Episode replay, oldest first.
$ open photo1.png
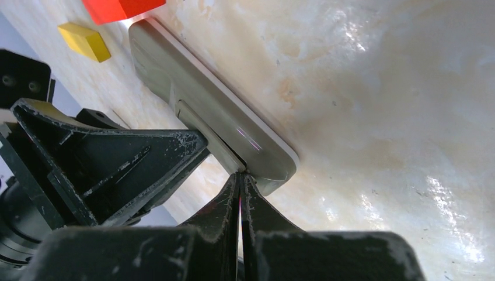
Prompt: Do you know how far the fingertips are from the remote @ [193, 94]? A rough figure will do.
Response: 6 cm

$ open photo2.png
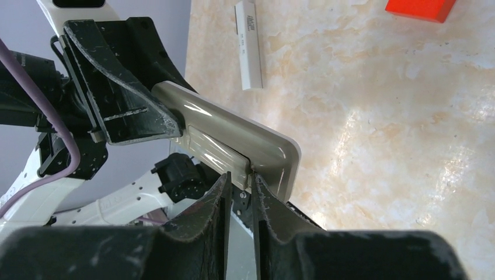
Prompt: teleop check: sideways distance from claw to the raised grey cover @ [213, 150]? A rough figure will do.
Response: 2 cm to the left

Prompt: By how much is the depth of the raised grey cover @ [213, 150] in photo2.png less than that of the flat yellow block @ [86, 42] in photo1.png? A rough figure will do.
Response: 6 cm

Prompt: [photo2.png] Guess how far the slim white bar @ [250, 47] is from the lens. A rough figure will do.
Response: 44 cm

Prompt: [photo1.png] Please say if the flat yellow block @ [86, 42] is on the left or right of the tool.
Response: Left

